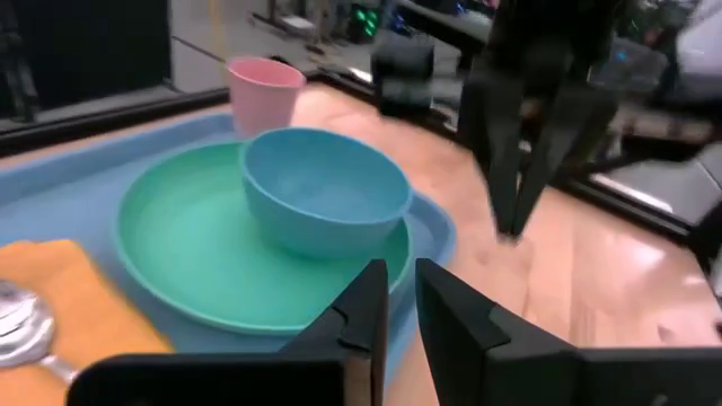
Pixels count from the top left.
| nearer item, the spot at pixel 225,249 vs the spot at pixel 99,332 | The spot at pixel 99,332. |
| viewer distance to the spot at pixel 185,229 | 31.4 cm. |
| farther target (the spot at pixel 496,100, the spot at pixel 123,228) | The spot at pixel 123,228. |
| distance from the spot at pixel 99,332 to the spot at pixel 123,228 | 8.4 cm. |
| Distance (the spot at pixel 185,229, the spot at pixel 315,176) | 13.4 cm. |
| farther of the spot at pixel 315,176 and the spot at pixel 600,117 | The spot at pixel 315,176. |
